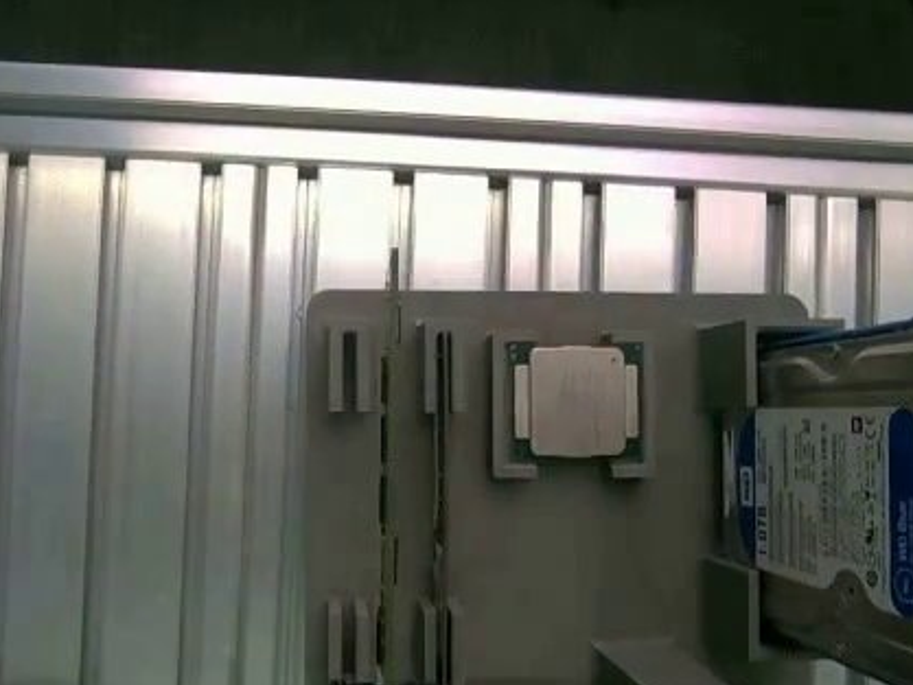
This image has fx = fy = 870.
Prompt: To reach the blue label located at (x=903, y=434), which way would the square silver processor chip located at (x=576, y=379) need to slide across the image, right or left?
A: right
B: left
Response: A

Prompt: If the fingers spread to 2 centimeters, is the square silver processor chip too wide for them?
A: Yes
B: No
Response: A

